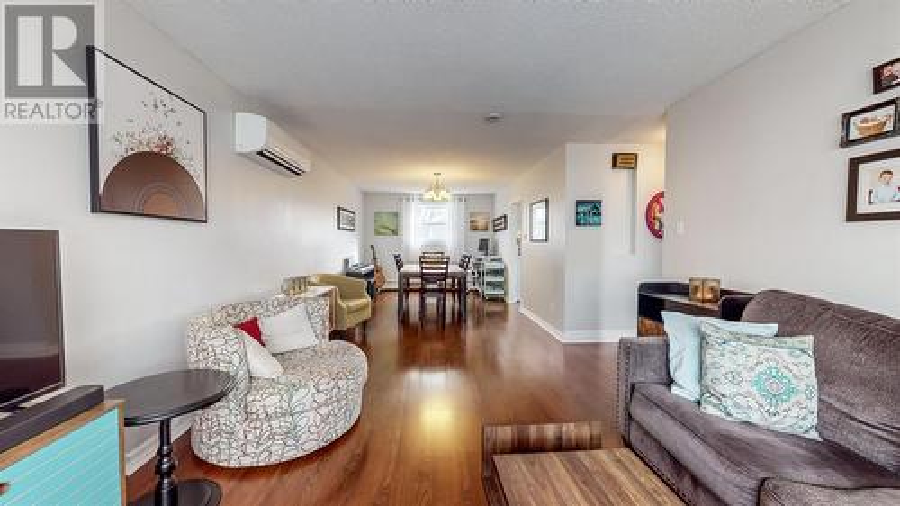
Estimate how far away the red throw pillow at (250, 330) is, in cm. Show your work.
Edges: (234, 325), (265, 345)
Real size: about 23.5 cm
Size in pixels = sqrt((265 - 234)^2 + (345 - 325)^2) = 37 px
Focal length: about 360 px
Distance = focal length * real size / size in pixels = 360 * 23.5 / 37 = 228.6 cm
